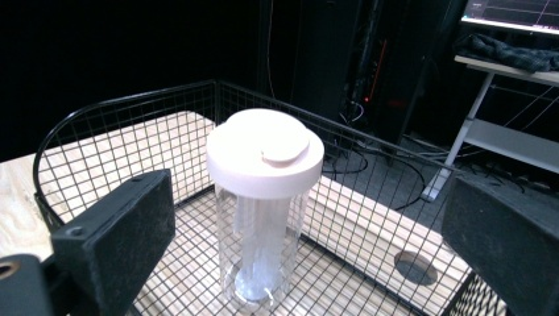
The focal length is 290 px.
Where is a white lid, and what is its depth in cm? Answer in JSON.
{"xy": [264, 152], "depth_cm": 17.8}
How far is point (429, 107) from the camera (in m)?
1.750
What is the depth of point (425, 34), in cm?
133.9
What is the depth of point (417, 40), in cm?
138.2
